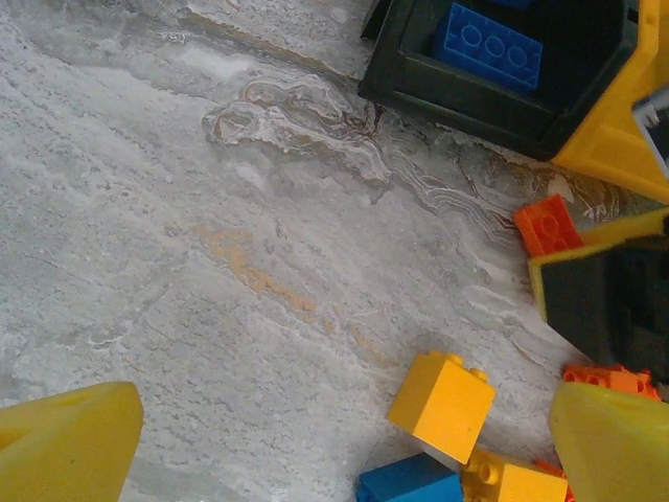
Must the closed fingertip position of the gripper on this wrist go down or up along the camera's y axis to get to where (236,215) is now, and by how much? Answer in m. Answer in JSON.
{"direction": "up", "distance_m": 0.053}

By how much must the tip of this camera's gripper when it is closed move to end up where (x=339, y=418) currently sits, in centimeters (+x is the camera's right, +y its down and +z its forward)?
(-0.2, 5.0, 11.4)

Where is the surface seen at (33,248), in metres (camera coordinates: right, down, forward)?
(-0.136, -0.001, 0.181)

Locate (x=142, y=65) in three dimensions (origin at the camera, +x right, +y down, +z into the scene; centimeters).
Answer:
(-10.0, -9.5, 20.6)

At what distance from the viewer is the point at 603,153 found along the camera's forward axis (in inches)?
9.10

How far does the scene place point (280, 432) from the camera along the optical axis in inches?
7.80

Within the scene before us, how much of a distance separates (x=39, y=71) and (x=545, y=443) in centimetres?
33.3

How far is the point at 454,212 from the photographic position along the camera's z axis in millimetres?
245

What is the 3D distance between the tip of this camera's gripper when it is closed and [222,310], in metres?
0.122

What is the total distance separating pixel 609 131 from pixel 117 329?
27.2 cm

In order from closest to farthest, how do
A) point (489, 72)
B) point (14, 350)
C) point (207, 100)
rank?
point (14, 350)
point (207, 100)
point (489, 72)

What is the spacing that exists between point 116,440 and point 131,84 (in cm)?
18.1

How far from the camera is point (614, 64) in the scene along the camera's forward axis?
20.4cm

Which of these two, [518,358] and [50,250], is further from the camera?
[518,358]

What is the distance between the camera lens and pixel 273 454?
19.6cm

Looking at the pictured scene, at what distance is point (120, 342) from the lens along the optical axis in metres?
0.185

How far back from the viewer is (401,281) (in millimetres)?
228

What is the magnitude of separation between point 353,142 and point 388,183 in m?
0.030

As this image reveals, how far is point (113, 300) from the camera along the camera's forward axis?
0.612 ft

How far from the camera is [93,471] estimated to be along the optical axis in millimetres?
78

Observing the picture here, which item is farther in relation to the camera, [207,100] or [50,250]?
[207,100]

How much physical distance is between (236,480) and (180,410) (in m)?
0.042

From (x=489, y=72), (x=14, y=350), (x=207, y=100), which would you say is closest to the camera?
(x=14, y=350)

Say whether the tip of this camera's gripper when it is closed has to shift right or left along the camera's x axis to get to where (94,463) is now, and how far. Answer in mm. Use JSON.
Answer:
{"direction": "left", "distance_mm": 48}

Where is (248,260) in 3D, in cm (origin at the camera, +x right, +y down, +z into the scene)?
(-4.6, 0.5, 20.7)

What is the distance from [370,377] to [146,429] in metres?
0.109

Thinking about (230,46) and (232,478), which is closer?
(232,478)
